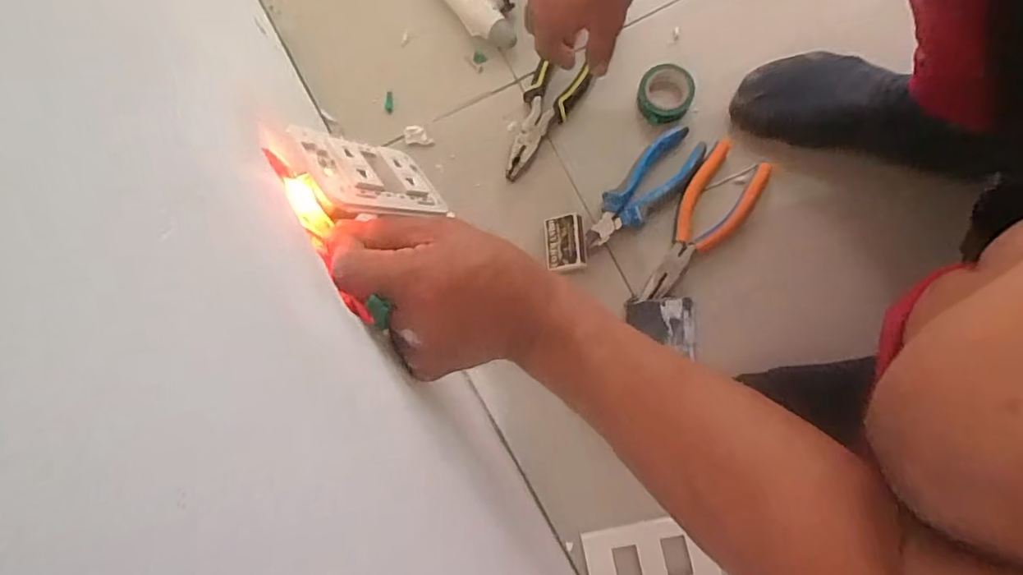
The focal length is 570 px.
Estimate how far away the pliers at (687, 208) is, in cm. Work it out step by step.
Opposite edges: (767, 162), (633, 301)
Physical size across the view ≈ 19.0 cm
Size in the image = √((767 − 633)² + (301 − 162)²) = 193 px
Depth = focal length × physical size / size in the image = 570 × 19.0 / 193 = 56.1 cm
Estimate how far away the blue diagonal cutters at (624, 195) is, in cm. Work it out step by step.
Opposite edges: (689, 131), (585, 239)
Physical size across the view ≈ 15.0 cm
Size in the image = √((689 − 585)² + (239 − 131)²) = 150 px
Depth = focal length × physical size / size in the image = 570 × 15.0 / 150 = 57.0 cm
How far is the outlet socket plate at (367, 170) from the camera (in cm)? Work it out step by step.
Opposite edges: (286, 129), (448, 213)
Physical size across the view ≈ 11.6 cm
Size in the image = √((448 − 286)² + (213 − 129)²) = 182 px
Depth = focal length × physical size / size in the image = 570 × 11.6 / 182 = 36.3 cm
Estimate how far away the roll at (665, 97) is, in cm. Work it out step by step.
Opposite edges: (664, 63), (664, 124)
Physical size across the view ≈ 6.3 cm
Size in the image = 124 − 63 = 61 px
Depth = focal length × physical size / size in the image = 570 × 6.3 / 61 = 58.9 cm
